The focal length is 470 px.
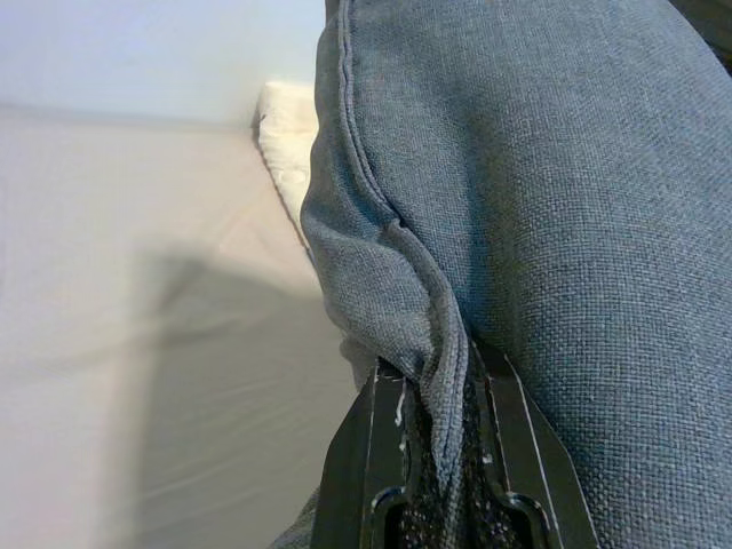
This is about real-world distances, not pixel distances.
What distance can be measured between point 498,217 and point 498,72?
42mm

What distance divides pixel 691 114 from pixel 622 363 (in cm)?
7.4

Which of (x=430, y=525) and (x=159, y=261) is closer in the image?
(x=430, y=525)

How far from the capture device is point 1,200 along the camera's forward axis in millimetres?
535

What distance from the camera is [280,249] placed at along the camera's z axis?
638 mm

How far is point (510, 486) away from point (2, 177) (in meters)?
0.700

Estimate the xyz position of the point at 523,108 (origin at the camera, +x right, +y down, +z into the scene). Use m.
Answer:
(0.036, -0.040, 0.111)

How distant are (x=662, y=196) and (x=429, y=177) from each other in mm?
51

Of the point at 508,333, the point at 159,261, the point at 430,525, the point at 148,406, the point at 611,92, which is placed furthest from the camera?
the point at 159,261

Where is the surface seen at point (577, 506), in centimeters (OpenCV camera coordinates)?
(2.8, 3.1, 6.2)

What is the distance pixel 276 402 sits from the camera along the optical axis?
0.466 m

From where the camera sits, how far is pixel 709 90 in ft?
0.399

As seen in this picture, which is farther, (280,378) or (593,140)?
(280,378)

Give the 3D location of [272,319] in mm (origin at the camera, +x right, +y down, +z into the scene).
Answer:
(-112, 53, 541)

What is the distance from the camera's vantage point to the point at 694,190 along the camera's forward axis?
102mm

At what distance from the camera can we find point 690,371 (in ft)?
0.268

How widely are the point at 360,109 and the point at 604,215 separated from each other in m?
0.069

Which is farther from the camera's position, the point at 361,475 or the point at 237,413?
the point at 237,413

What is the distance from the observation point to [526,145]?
0.105 m

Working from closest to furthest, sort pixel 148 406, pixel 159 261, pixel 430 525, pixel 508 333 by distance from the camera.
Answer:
pixel 430 525 < pixel 508 333 < pixel 148 406 < pixel 159 261

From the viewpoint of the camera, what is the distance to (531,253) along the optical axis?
95 mm

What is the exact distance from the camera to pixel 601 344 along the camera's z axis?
0.273 feet

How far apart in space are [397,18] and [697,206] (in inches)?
3.81
